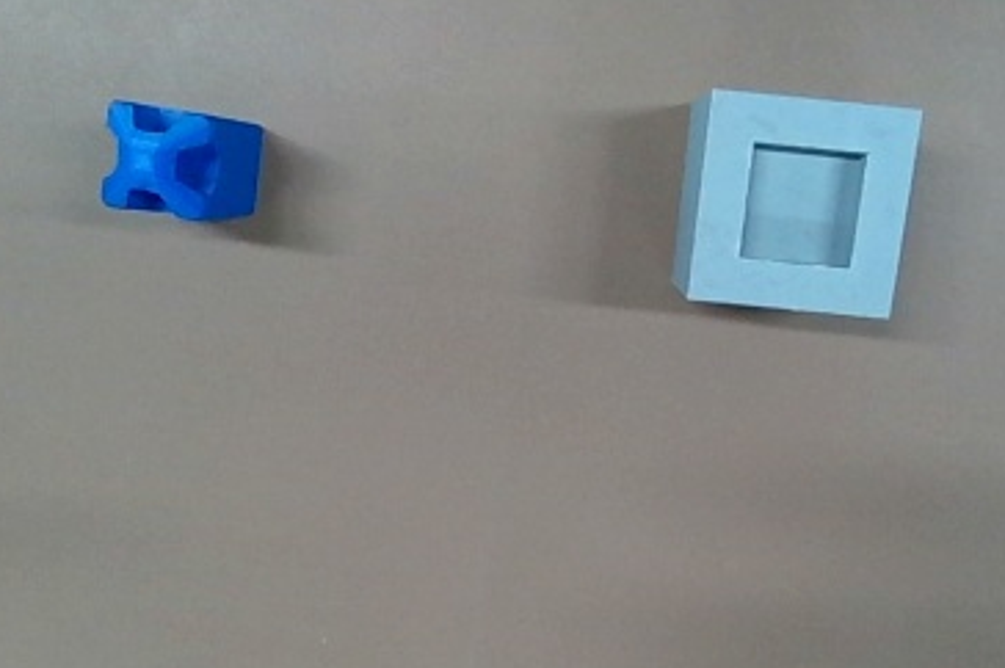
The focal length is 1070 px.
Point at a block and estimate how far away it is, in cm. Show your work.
Location: (796, 183)
Edge pixels: (784, 308), (808, 97)
Span in the image = sqrt((808 - 784)^2 + (308 - 97)^2) = 212 px
Physical span: about 9.0 cm
Distance from the camera = focal length * physical span / span in the image = 1070 * 9.0 / 212 = 45.4 cm
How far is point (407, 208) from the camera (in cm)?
53.9
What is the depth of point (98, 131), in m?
0.532
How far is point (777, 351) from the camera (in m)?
0.552
